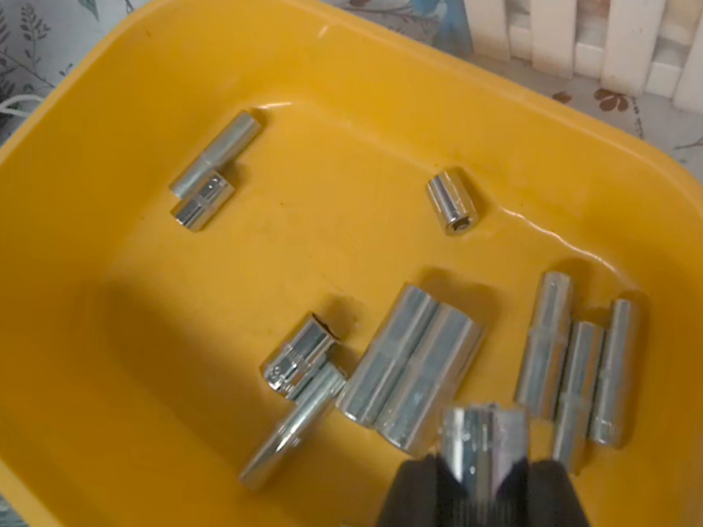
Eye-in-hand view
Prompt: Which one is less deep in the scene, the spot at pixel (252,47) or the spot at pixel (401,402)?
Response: the spot at pixel (401,402)

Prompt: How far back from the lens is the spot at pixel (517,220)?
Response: 8.2 inches

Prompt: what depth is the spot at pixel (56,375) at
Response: 9.1 inches

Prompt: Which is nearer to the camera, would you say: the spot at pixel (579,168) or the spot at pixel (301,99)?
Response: the spot at pixel (579,168)

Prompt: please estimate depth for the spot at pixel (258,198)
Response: 10.1 inches

